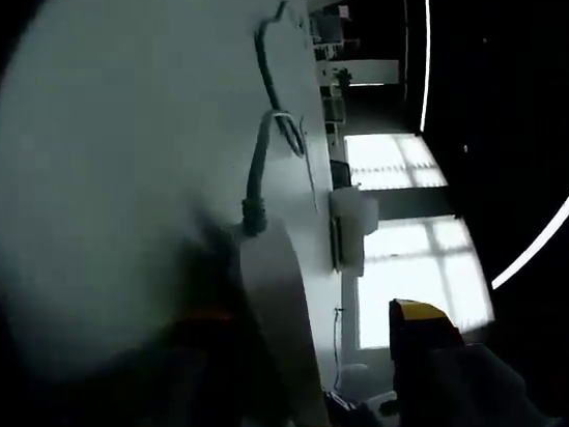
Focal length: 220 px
i need the depth for the surface at (286, 208)
(A) 17.5 cm
(B) 39.0 cm
(C) 26.1 cm
=> (C) 26.1 cm
What's the depth of the surface at (401, 257) in this frame?
(A) 130.7 cm
(B) 247.7 cm
(C) 469.2 cm
=> (B) 247.7 cm
Does the surface at (470, 287) appear closer to the camera than the surface at (262, 43) in this picture?
(A) No
(B) Yes
=> (A) No
distance the surface at (401, 257) and the surface at (286, 208)
(A) 874.6 cm
(B) 273.0 cm
(C) 152.5 cm
(D) 488.6 cm
=> (B) 273.0 cm
